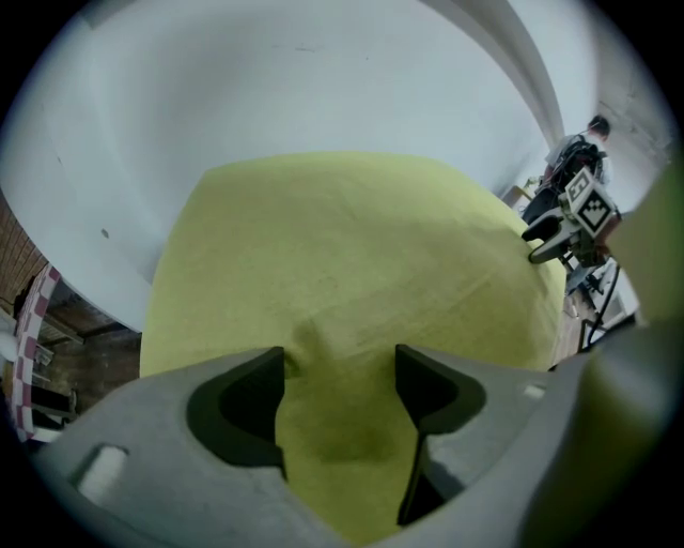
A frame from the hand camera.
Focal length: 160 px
Quick one: how much further out is the spot at pixel [306, 141] than the spot at pixel [211, 228]?
Options: 45.8 cm | 23.6 cm
=> 23.6 cm
Range to the spot at pixel [455, 337]?
Options: 44.7 cm | 11.5 cm | 88.1 cm | 22.7 cm
=> 11.5 cm
i need the depth for the spot at pixel [300, 180]
Options: 13.4 cm | 25.3 cm
=> 25.3 cm
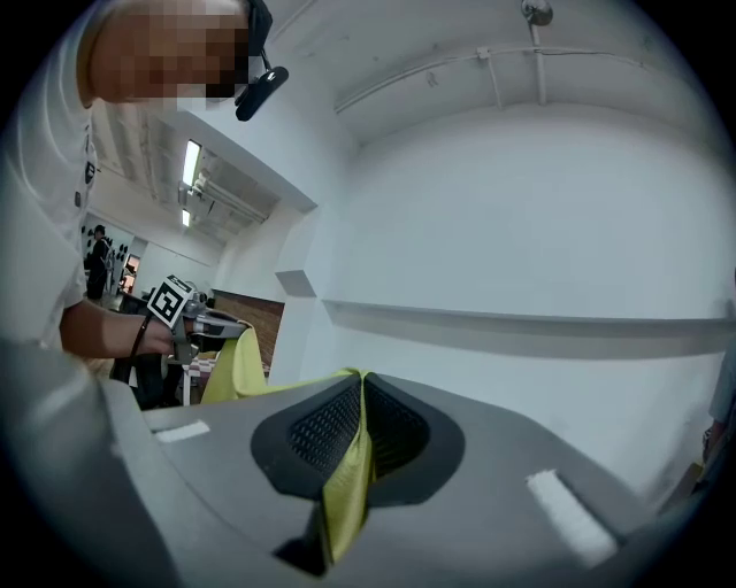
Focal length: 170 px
Quick one: how much further out is the spot at pixel [340, 159] than the spot at pixel [468, 358]?
Options: 40.7 cm | 64.9 cm
=> 64.9 cm
Range to the spot at pixel [501, 227]?
Options: 60.5 cm | 113.0 cm | 32.4 cm
=> 60.5 cm
i need the depth for the spot at pixel [393, 198]
Options: 57.1 cm | 101.2 cm
=> 101.2 cm
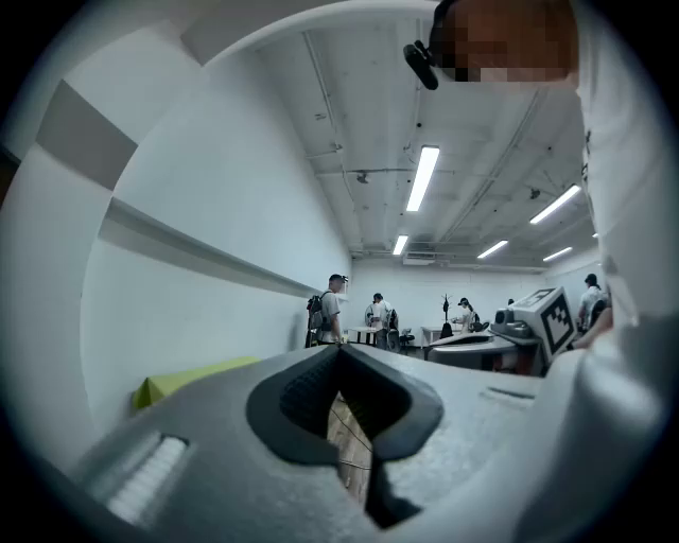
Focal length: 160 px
Quick one: how much further out is the spot at pixel [307, 277] than the spot at pixel [285, 242]?
Options: 29.1 cm | 49.5 cm | 84.3 cm
=> 49.5 cm
Range to the spot at pixel [297, 212]?
Options: 171.0 cm | 93.3 cm | 313.3 cm | 574.1 cm
=> 171.0 cm
i need the depth for the spot at pixel [378, 278]
Options: 121.3 cm | 507.0 cm | 195.4 cm | 314.7 cm
=> 507.0 cm
